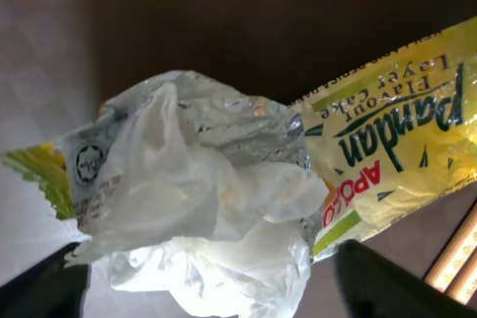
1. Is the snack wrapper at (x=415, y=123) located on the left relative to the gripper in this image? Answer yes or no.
no
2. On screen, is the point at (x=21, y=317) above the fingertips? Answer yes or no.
No.
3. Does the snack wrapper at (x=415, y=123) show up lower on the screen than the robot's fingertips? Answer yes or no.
No.
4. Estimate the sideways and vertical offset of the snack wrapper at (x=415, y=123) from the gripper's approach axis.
Move 68 millimetres to the right and 32 millimetres up.
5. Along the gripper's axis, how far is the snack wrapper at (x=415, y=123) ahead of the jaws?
Looks like 27 millimetres.
